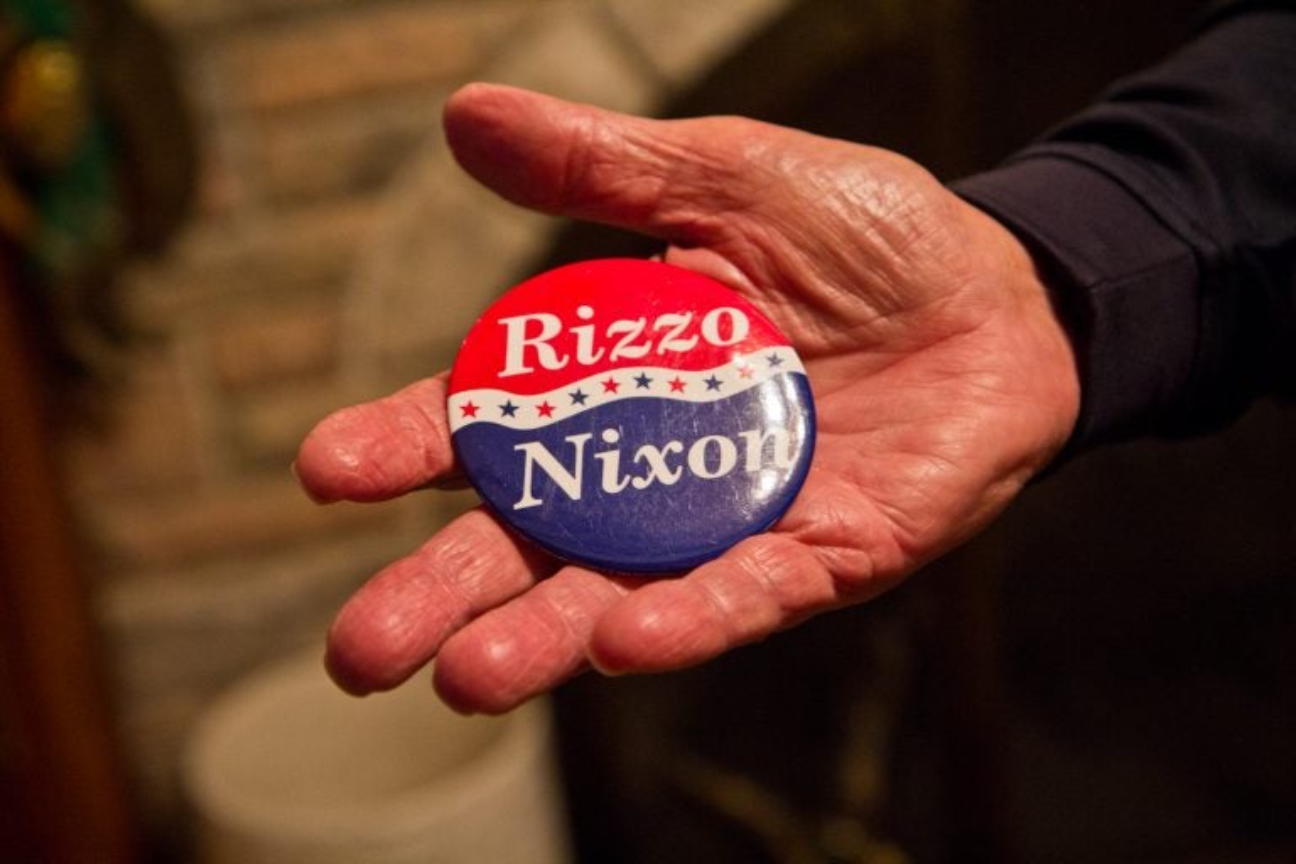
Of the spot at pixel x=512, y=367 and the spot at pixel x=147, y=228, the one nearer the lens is the spot at pixel x=512, y=367.
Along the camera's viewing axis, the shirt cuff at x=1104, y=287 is 46 centimetres out.
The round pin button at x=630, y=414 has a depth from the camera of 44 centimetres.
